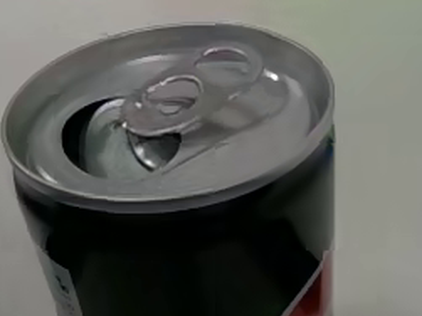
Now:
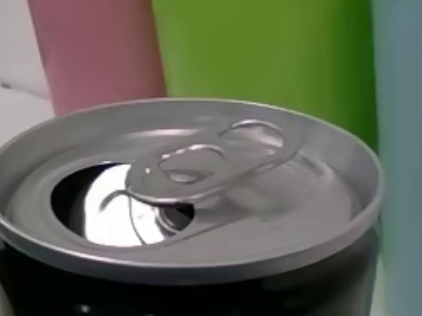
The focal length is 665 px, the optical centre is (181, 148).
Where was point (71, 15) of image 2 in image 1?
out of view
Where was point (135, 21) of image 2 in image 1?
out of view
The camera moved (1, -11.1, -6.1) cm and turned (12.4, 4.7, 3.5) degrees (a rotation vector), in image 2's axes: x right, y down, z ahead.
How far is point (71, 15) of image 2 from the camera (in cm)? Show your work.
In image 1: out of view, so can't triangulate
Depth by eye ≈ 51.5 cm
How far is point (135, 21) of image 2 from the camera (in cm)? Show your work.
In image 1: out of view, so can't triangulate
Depth by eye ≈ 50.2 cm
